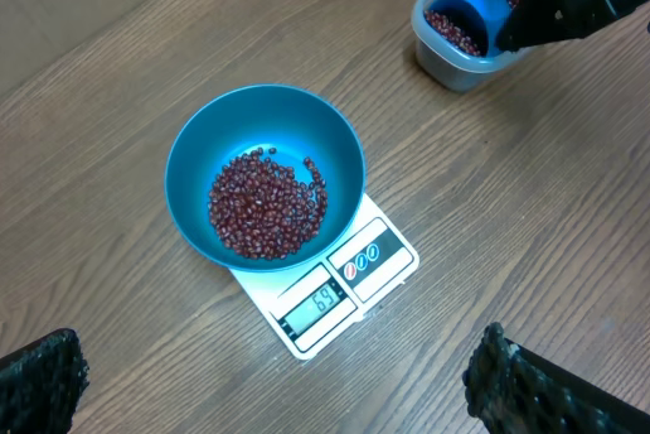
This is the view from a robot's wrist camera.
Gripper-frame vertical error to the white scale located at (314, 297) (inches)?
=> down: 6.8 in
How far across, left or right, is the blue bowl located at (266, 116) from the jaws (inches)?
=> left: 0.7 in
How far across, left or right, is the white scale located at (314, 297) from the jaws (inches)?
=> right: 1.1 in
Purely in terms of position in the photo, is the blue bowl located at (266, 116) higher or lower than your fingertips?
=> higher
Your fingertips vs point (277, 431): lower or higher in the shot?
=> higher
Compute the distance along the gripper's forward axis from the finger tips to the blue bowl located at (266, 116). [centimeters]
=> approx. 32.2 cm
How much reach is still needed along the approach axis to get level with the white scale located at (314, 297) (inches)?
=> approx. 9.4 in
